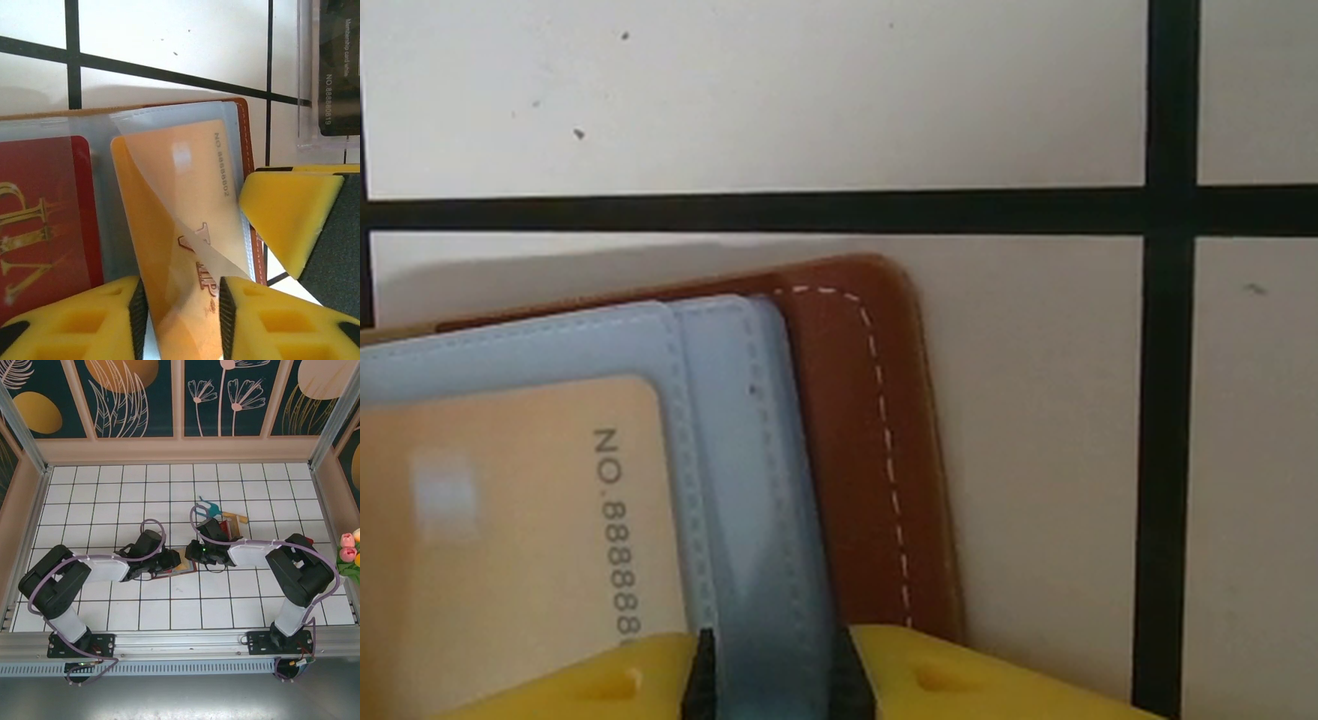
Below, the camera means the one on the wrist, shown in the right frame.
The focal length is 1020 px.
**Which way is the card holder at (893,453) from the fingertips, left or right, and how far? Answer in cm. Answer in JSON. Positive means right.**
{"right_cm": 1.0}

**Find the gripper-frame vertical offset from the pointing axis to the card holder at (893,453). Answer in cm. Answer in JSON. Count up as positive.**
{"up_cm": 1.9}

**Determine the axial distance between the fingertips and the card holder at (893,453). Answer in cm. Answer in JSON.**
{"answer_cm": 0.9}

